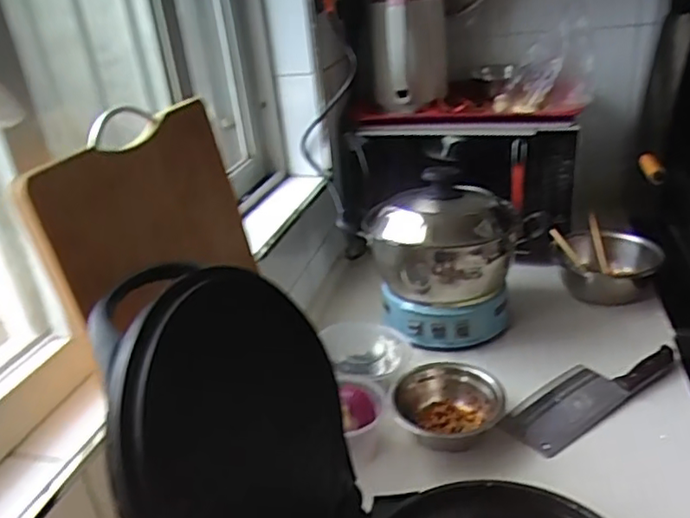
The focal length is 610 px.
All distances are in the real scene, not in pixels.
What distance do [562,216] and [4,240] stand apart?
1.014 meters

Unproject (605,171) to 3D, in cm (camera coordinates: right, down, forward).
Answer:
(63.7, -21.3, 148.9)

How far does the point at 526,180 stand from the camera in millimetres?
1175

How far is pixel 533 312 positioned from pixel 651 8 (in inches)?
31.47

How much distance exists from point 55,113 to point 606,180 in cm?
133.5

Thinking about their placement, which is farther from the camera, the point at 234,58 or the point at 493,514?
the point at 234,58

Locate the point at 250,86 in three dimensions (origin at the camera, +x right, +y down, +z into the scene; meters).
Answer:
(-0.179, -0.329, 1.169)

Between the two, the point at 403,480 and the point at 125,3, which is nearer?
the point at 403,480

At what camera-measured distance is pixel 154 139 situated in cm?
62.9

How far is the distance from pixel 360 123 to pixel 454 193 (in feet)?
1.117

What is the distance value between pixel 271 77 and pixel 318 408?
72.0cm

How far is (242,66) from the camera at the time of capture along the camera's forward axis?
3.803ft

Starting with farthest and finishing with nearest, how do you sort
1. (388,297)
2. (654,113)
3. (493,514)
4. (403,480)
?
(654,113) → (388,297) → (403,480) → (493,514)

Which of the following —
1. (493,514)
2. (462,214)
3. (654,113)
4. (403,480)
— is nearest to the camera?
(493,514)

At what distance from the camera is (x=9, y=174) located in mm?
548

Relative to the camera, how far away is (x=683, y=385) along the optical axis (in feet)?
2.772

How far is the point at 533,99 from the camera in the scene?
1166 mm

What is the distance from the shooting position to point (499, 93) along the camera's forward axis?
124.9cm

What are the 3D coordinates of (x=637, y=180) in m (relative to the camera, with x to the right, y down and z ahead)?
(0.696, -0.186, 1.448)

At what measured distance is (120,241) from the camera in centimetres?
59.6

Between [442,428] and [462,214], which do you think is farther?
[462,214]

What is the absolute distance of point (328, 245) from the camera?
1.223 m

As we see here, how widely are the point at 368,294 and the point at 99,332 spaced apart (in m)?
0.654
